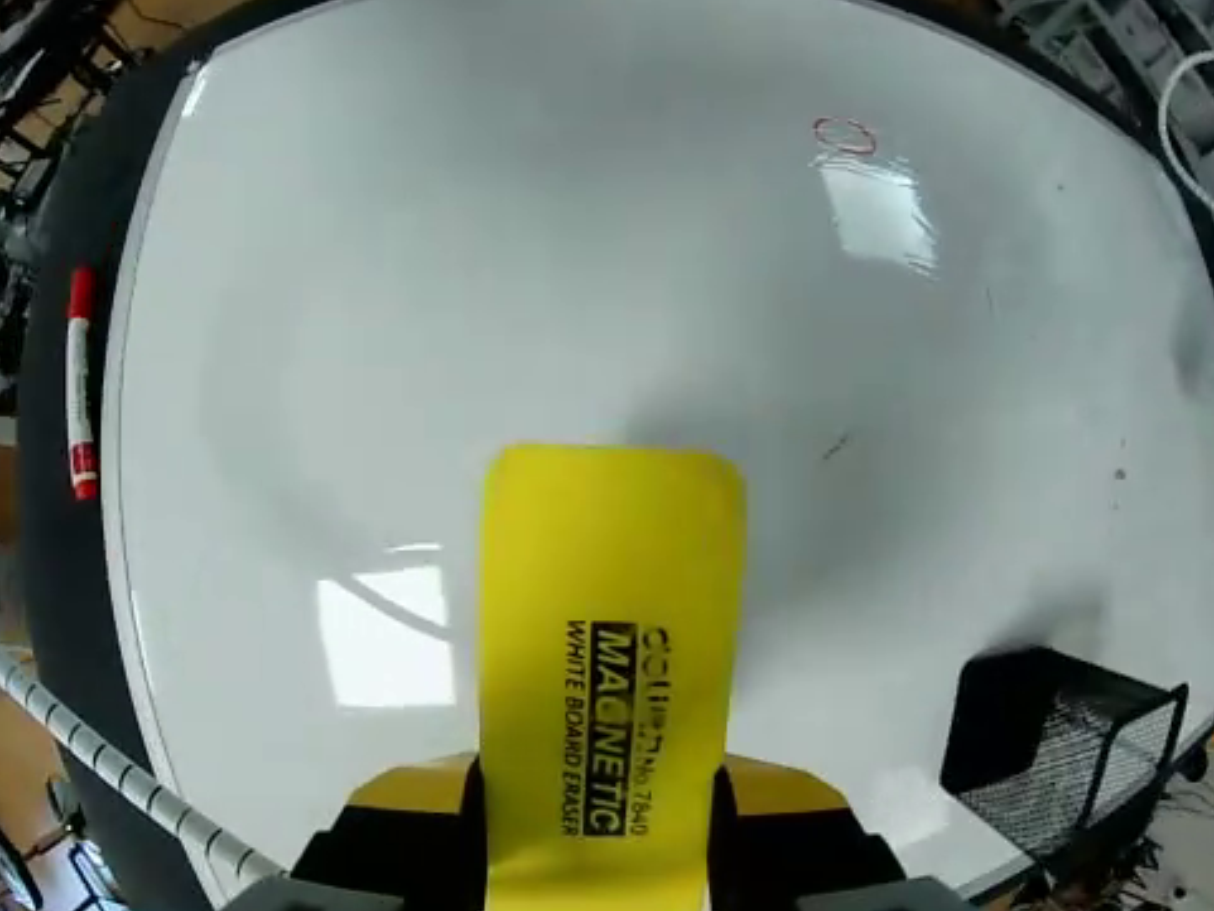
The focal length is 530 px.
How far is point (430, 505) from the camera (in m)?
0.19
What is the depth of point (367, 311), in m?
0.18
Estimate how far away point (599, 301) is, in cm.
18.8
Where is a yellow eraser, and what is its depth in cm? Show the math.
Pixel: (612, 546)
Endpoints: (480, 692), (728, 692)
Apparent size = 728 - 480 = 248 px
Physical size ≈ 4.7 cm
Distance = focal length * physical size / apparent size = 530 * 4.7 / 248 = 10.0 cm
